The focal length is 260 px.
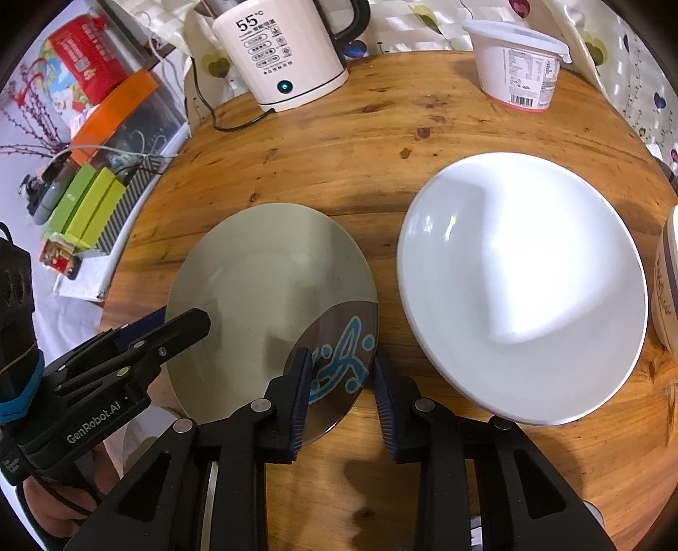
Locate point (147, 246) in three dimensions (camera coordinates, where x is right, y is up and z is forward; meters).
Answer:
(-0.255, 0.055, 0.276)

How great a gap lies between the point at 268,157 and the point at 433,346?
0.846ft

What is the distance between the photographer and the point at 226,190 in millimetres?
250

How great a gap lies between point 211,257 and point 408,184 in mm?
152

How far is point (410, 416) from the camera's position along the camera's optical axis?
0.074m

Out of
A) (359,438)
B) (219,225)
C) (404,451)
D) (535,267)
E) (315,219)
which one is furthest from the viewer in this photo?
(219,225)

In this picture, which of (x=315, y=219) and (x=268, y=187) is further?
(x=268, y=187)

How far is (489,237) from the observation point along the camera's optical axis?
0.101 meters

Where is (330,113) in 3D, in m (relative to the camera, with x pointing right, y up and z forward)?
(-0.010, 0.201, 0.253)

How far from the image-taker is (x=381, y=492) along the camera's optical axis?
0.106 metres

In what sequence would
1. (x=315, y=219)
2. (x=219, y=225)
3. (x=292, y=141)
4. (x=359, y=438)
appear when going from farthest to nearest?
(x=292, y=141)
(x=219, y=225)
(x=315, y=219)
(x=359, y=438)

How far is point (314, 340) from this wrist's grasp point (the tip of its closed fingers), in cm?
1.7

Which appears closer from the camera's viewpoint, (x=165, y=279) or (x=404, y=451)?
(x=404, y=451)

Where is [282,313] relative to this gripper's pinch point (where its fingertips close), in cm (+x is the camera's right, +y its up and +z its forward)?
(-3.4, 2.1, 1.8)

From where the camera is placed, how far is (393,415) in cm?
7.4

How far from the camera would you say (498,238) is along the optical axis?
0.332 ft

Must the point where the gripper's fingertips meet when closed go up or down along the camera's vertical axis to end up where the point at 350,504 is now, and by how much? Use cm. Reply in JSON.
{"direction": "down", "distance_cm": 8.3}

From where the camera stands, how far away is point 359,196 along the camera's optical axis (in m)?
0.185

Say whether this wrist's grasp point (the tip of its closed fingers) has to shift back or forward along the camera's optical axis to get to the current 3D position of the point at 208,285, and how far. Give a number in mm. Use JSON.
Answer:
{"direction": "forward", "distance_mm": 38}

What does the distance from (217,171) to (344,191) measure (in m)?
0.191

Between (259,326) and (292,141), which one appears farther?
(292,141)

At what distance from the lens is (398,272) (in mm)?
87

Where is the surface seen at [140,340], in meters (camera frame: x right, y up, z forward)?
(-0.106, -0.028, 0.107)

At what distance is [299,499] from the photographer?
11.5 cm

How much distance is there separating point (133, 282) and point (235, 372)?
23.5 cm

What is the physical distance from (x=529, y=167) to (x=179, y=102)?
0.736m

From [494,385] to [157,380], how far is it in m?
0.248
